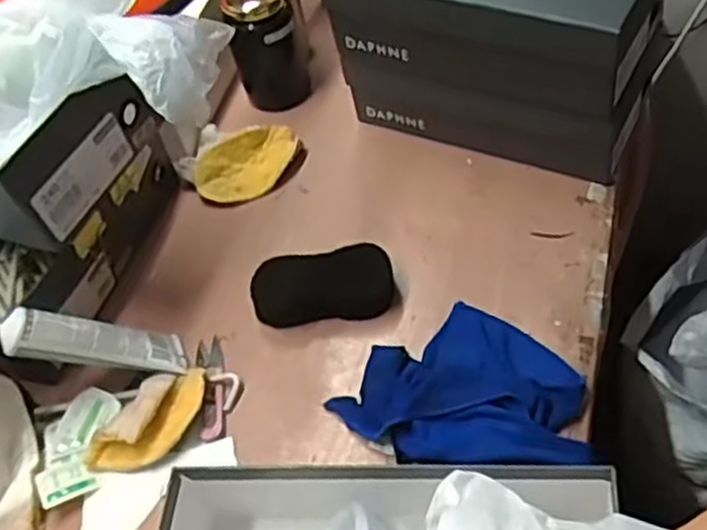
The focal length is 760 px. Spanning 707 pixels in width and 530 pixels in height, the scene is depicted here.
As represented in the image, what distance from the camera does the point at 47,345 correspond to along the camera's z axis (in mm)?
627

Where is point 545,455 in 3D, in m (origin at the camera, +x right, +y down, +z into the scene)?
(0.144, 0.140, 0.564)

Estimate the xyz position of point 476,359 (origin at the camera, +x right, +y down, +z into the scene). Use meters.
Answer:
(0.107, 0.079, 0.650)

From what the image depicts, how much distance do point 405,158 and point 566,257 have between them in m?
0.220

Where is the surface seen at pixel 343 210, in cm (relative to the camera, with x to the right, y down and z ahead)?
(-0.7, -5.8, 78.8)

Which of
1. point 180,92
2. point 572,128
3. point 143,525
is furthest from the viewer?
point 572,128

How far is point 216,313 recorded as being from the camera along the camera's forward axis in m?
0.731

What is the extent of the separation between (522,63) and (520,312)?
0.222m

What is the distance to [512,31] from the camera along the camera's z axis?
63.5 centimetres

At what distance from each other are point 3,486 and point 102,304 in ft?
0.587

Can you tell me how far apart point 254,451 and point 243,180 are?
0.992ft

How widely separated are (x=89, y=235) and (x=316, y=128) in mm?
276

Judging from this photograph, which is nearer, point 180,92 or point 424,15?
point 180,92

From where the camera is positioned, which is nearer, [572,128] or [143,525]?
[143,525]

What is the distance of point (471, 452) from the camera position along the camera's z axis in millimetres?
572

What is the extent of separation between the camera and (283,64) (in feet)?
2.880

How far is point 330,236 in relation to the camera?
768 millimetres

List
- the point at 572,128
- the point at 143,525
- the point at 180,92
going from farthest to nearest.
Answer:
the point at 572,128
the point at 143,525
the point at 180,92

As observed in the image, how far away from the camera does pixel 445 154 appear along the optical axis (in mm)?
812

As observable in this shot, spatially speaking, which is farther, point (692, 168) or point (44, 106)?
point (692, 168)

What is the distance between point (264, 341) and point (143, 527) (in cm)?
17.5

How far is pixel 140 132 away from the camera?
663 millimetres

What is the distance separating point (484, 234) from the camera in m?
0.728
